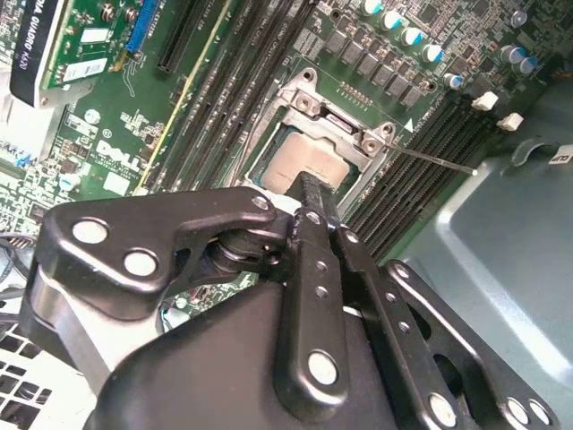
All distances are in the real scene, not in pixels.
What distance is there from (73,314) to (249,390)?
0.115 ft

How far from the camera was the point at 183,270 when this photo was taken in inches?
3.69

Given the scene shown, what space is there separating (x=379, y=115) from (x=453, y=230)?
8.7 centimetres

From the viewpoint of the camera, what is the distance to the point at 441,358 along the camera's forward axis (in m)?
0.101

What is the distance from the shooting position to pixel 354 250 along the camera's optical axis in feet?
0.388

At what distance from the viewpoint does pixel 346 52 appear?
18.4 centimetres

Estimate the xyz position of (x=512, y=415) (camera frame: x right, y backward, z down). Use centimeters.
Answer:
(5.0, -7.8, 4.5)

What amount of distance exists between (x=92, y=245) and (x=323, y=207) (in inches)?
3.58

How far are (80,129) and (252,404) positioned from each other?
0.204 metres

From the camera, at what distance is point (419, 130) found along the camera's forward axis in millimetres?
211

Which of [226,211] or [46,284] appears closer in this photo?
[46,284]

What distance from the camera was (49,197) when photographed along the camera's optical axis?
0.738 ft

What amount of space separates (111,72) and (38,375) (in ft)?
0.688

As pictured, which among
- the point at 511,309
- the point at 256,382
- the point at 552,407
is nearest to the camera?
the point at 256,382

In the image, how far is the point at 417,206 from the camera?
23.2cm

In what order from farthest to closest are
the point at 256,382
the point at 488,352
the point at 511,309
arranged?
the point at 511,309
the point at 488,352
the point at 256,382

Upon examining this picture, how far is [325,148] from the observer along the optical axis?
207 millimetres

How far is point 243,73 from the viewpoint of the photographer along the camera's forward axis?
192 millimetres

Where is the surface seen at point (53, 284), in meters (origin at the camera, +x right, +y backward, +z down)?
(-0.044, -0.067, 0.014)

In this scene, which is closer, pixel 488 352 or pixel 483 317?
pixel 488 352

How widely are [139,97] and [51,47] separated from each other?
7.6 cm

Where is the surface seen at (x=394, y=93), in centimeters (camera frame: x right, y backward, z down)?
(6.0, -19.5, -6.6)
